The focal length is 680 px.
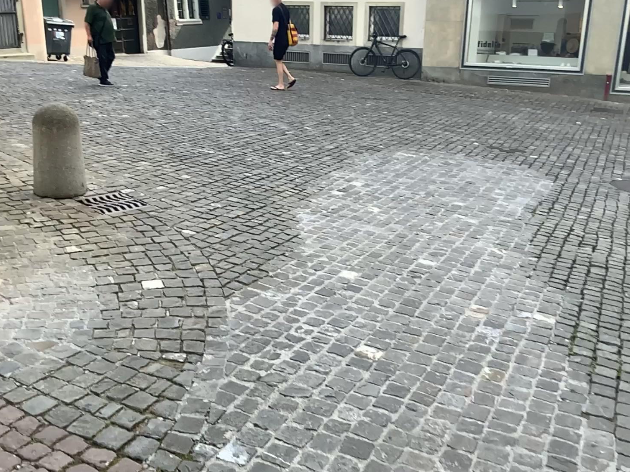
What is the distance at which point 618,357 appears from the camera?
3.39 m

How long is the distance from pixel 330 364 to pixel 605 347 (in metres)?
1.46

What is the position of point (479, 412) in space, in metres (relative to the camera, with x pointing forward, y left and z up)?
(2.75, -0.65, -0.70)

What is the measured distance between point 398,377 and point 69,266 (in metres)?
2.00

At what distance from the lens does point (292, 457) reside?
2329 millimetres

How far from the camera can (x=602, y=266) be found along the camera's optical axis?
4819 mm

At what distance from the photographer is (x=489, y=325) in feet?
11.9

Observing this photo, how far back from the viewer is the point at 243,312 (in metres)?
3.44

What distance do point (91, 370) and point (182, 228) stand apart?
1981 mm

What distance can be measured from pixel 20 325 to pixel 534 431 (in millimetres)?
2251

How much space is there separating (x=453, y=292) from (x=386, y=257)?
0.59 meters

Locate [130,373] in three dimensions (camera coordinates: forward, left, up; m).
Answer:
(2.77, 0.75, -0.56)

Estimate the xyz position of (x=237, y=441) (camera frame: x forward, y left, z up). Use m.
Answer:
(2.40, 0.27, -0.72)

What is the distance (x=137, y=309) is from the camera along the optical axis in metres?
3.36

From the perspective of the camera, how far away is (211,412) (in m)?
2.56

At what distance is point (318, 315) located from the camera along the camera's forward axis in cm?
349

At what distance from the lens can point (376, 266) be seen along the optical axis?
4268 millimetres
